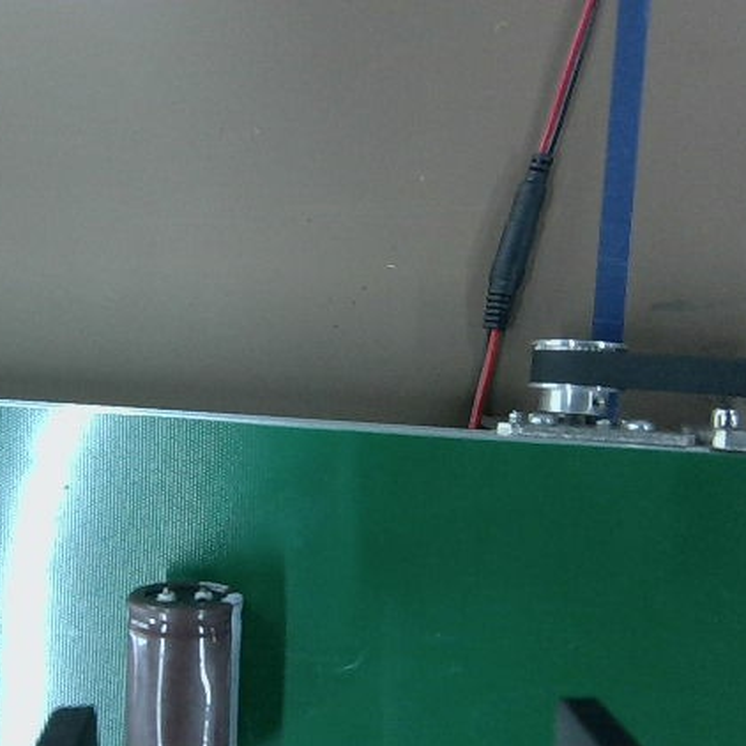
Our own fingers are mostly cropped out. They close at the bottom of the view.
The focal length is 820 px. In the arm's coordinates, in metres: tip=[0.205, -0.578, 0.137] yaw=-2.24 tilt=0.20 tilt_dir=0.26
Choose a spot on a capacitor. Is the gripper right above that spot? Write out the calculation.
Capacitor: at (182, 626)
Going straight down, the gripper lands at: (344, 646)
Offset right in the image ≈ -0.039 m
Offset up in the image ≈ 0.010 m
Image right, in the arm's axes = (cos(yaw), sin(yaw)) = (cos(-2.24), sin(-2.24)) = (-0.620, -0.784)
Image up, in the arm's axes = (-sin(yaw), cos(yaw)) = (0.784, -0.620)
Move = offset right × image right + offset up × image up = -0.039 × (-0.620, -0.784) + 0.010 × (0.784, -0.620) = (0.032, 0.024) m
Target = tip + move = (0.205, -0.578) + (0.032, 0.024) = (0.237, -0.554) m
Distance to move = √(0.032² + 0.024²) = 0.040 m
Lined up (within 0.02 m)? 0.040 ≥ 0.02, so no
